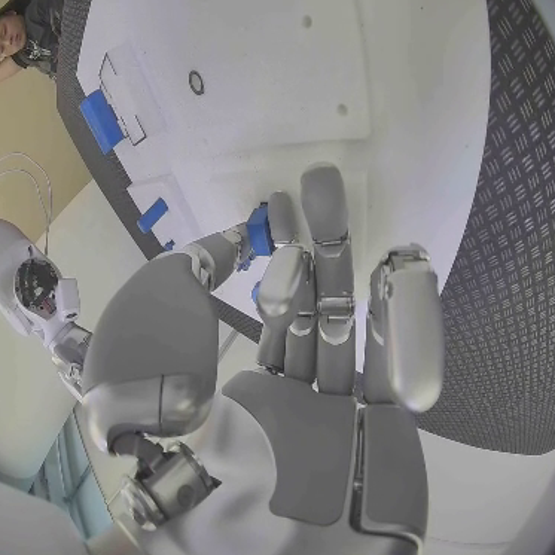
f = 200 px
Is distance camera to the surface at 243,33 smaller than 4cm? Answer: Nope
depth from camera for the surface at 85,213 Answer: Approx. 86cm
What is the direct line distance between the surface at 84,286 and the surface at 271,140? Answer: Approx. 143cm
